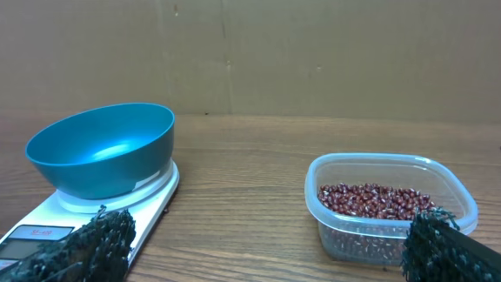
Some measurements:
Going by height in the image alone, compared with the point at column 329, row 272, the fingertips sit higher.
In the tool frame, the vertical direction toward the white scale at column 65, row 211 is down.
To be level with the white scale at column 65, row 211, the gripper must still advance 18.8cm.
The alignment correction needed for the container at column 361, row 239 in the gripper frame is 7.9cm right and 13.0cm down.
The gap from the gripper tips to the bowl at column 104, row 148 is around 41.3cm.
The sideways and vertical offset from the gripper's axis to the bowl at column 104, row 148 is 25.5cm left and 13.7cm down.
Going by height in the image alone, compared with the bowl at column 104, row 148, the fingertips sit lower.
